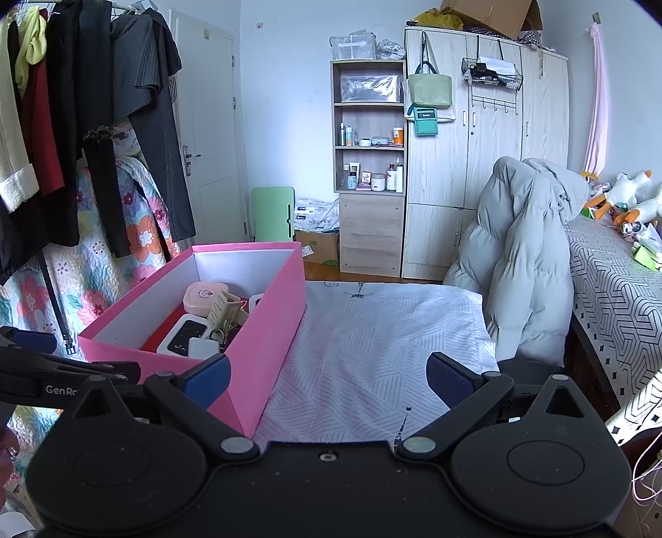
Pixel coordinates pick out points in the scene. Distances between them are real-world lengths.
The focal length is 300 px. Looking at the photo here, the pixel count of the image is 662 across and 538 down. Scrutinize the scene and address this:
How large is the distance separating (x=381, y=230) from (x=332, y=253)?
449 millimetres

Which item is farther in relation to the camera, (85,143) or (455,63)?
(455,63)

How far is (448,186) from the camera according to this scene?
177.3 centimetres

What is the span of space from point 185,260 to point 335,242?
1845 mm

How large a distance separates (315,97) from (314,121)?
0.632 feet

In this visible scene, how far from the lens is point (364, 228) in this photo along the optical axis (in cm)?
207.2

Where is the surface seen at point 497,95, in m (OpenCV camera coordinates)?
(1.031, -1.166, 1.380)

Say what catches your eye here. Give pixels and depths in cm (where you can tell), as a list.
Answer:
- wardrobe [476, 166]: 165.7 cm
- bed [612, 282]
- grey puffer jacket [526, 257]: 66.8 cm
- box [269, 331]: 32.1 cm

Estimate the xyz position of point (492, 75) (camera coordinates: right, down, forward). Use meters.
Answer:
(0.944, -1.221, 1.255)

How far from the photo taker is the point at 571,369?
696mm

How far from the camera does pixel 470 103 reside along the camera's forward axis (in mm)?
1461

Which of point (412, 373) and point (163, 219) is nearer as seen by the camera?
point (412, 373)

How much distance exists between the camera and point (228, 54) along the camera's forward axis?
1.80m

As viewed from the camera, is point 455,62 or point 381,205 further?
point 381,205

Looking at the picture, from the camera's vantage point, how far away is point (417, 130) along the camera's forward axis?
157.9 cm

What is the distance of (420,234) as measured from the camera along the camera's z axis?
197.1cm

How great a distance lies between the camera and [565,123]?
4.364 ft

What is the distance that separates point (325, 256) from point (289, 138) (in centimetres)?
97.2
